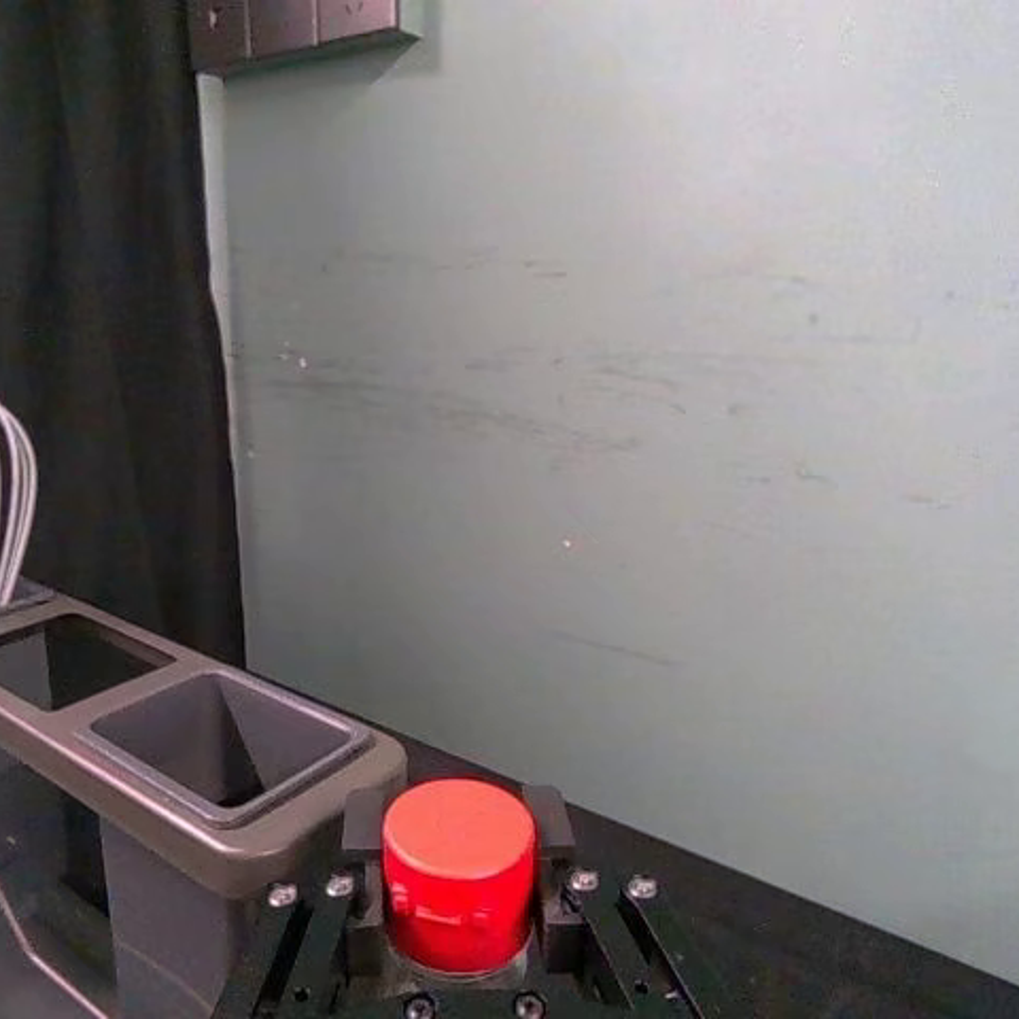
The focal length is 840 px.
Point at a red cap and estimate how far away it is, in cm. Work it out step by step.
Location: (459, 871)
Opposite edges: (460, 778), (460, 975)
Apparent span = 975 - 778 = 197 px
Physical span: about 3.0 cm
Depth = focal length * physical span / apparent span = 840 * 3.0 / 197 = 12.8 cm
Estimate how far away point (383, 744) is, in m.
0.217
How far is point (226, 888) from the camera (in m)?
0.178
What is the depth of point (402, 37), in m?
0.707
